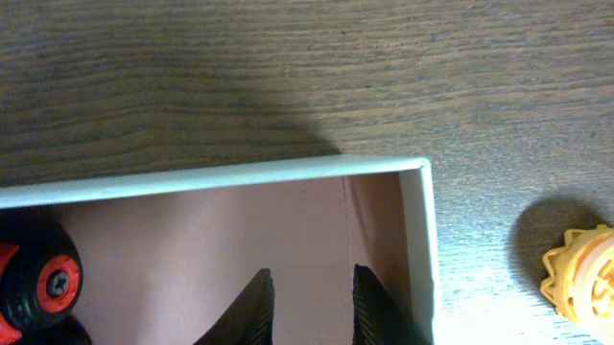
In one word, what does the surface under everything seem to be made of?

Wood

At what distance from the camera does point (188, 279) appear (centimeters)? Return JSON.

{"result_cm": 14.7}

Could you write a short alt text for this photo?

Looking down past two dark gripper tips at a shallow, pale-rimmed box on a table.

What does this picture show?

A gripper's dark fingertips are over an open box with a red and black object at its left end, while a yellow toothed wheel-like object sits on the table to the right of the box.

